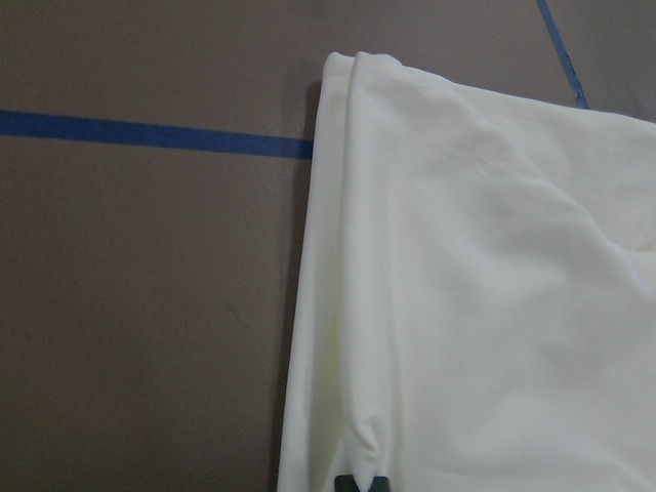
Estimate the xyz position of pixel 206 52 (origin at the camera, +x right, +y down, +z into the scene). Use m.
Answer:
(-0.054, -0.086, 0.209)

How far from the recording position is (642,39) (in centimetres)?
36.2

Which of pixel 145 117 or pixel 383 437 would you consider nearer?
pixel 383 437

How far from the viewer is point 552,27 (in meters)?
0.320

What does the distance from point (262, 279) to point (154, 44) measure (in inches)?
4.38

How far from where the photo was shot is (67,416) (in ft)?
0.464

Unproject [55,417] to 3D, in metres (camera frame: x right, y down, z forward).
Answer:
(-0.081, 0.050, 0.140)

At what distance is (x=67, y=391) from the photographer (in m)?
0.144

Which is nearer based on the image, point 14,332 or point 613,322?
point 14,332

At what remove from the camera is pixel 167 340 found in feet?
0.523

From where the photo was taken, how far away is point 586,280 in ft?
0.752

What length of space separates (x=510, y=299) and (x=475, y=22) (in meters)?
0.178

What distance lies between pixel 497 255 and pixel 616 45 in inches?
9.21

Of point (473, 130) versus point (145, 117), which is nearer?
point (145, 117)

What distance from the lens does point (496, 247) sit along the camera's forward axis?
221 mm

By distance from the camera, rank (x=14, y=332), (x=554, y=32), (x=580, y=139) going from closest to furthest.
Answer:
1. (x=14, y=332)
2. (x=580, y=139)
3. (x=554, y=32)

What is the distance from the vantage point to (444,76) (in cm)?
26.0

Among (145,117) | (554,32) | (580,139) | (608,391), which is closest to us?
(145,117)

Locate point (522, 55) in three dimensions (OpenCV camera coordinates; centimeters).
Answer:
(11.9, -11.9, 29.4)

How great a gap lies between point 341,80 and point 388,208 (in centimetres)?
6.7

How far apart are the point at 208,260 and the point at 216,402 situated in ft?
0.164

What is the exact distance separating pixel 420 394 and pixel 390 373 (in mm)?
16

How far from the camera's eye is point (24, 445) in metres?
0.135
